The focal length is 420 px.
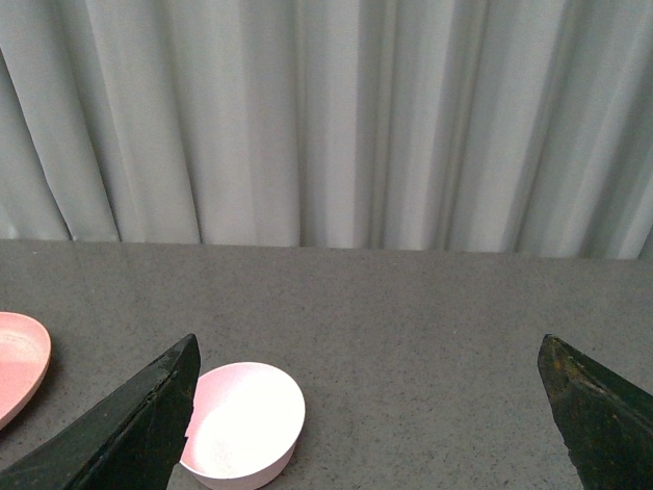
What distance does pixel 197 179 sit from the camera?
0.672 meters

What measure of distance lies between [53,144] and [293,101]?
36.0 cm

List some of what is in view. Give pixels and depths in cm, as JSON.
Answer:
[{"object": "bowl", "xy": [244, 427], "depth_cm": 40.3}]

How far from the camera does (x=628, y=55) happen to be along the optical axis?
1.809 ft

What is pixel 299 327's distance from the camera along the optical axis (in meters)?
0.533

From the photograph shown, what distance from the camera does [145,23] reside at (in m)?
0.534

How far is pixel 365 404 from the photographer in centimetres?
42.8

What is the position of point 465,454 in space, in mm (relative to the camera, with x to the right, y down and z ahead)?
(129, 194, 377)

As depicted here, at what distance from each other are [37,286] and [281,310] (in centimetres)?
37.2

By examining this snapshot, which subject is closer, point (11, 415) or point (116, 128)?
point (11, 415)

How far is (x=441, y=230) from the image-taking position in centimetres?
73.8

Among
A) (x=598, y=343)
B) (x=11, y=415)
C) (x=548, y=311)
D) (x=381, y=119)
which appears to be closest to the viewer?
(x=11, y=415)

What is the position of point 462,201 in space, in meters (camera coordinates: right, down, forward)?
(0.234, -0.075, 0.714)

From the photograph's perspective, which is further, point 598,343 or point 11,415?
point 598,343

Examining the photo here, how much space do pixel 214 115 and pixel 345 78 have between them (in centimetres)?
19.8

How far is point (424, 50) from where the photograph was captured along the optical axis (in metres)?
0.577

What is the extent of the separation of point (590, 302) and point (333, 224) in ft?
1.325

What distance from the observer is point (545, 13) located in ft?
1.755
